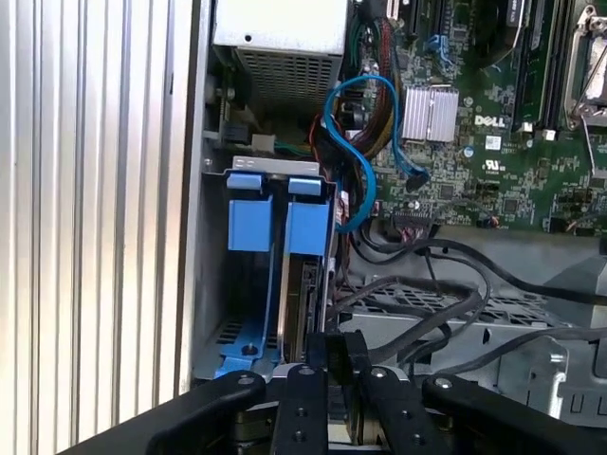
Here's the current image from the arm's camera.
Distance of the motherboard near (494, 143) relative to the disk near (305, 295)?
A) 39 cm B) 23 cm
B) 23 cm
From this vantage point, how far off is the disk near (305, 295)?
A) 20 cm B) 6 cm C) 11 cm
A) 20 cm
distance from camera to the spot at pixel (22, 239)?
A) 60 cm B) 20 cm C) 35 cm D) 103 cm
C) 35 cm
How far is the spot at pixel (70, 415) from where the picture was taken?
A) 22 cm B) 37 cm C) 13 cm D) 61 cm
B) 37 cm
